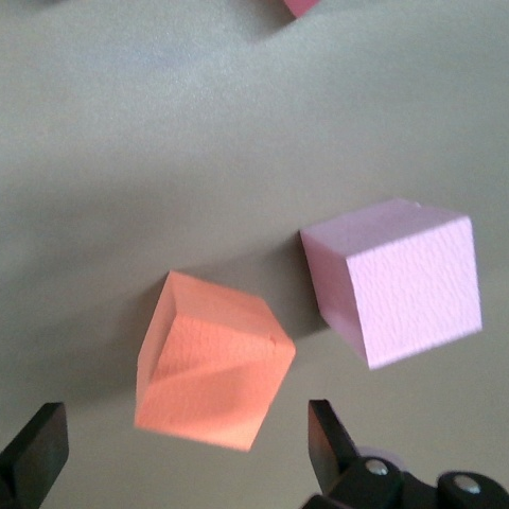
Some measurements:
Prompt: Would pushing the pink block at x=396, y=279 toward the gripper mean moving it leftward in the camera's view?
Response: Yes

Prompt: Placing a thin print of this photo face up on a lightbox and looking down, which side would the pink block at x=396, y=279 appear on: left or right?
Response: Right

